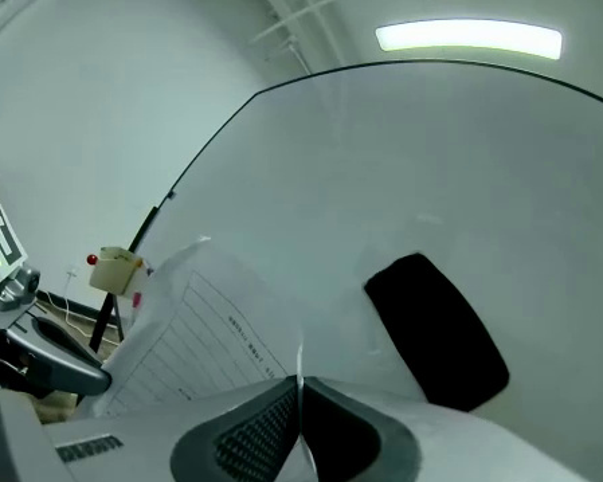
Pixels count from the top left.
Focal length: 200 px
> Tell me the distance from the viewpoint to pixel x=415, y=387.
It's roughly 0.113 meters from the lens.
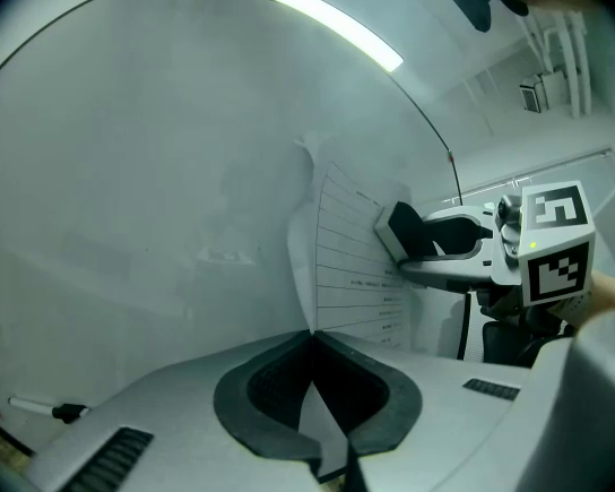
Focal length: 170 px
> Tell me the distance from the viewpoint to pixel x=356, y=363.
It's roughly 0.065 meters from the lens.
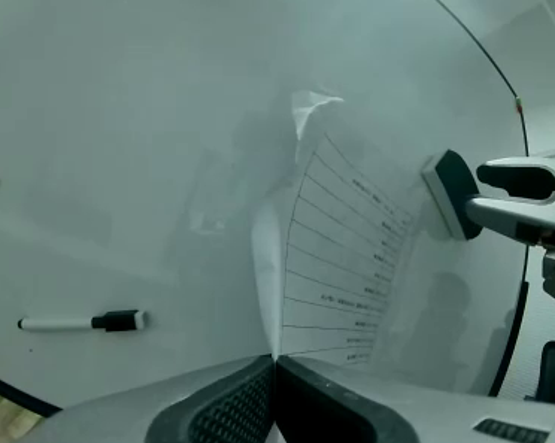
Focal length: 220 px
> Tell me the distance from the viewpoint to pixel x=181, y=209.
It's roughly 0.171 meters from the lens.
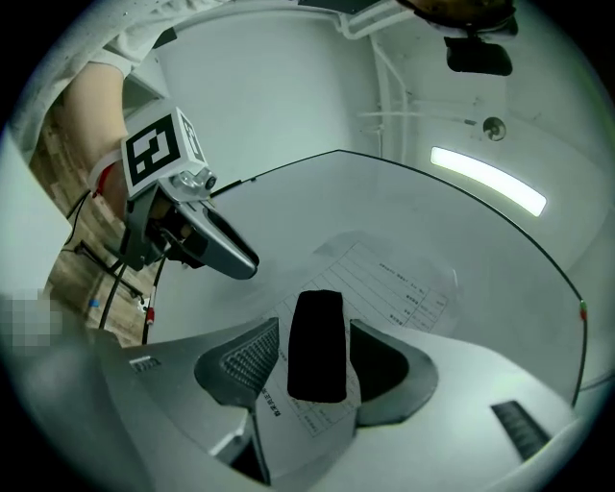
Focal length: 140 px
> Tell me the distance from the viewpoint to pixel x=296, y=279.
It's roughly 0.218 meters from the lens.
